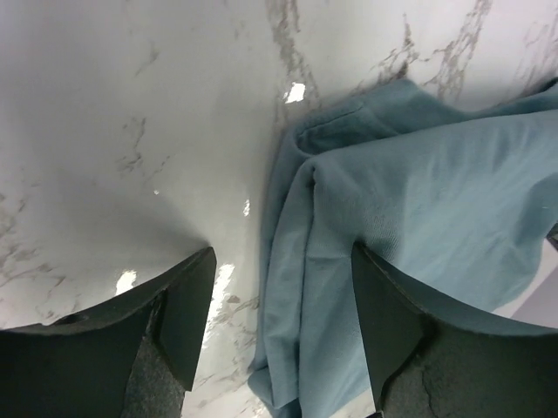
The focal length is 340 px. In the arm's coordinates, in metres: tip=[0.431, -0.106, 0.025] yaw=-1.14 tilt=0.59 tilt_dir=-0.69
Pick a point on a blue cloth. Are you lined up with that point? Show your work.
Blue cloth: pixel (446, 189)
Going straight down, the gripper lands at: (273, 245)
Gap right in the image ≈ 0.075 m
Gap up in the image ≈ 0.019 m
Image right, in the arm's axes = (cos(yaw), sin(yaw)) = (cos(-1.14), sin(-1.14)) = (0.418, -0.909)
Image up, in the arm's axes = (-sin(yaw), cos(yaw)) = (0.909, 0.418)
Move = gap right × image right + gap up × image up = 0.075 × (0.418, -0.909) + 0.019 × (0.909, 0.418) = (0.049, -0.060) m
Target = tip + move = (0.431, -0.106) + (0.049, -0.060) = (0.480, -0.166) m
Distance to move = √(0.049² + (-0.060)²) = 0.077 m
Lined up (within 0.02 m)? 0.077 ≥ 0.02, so no
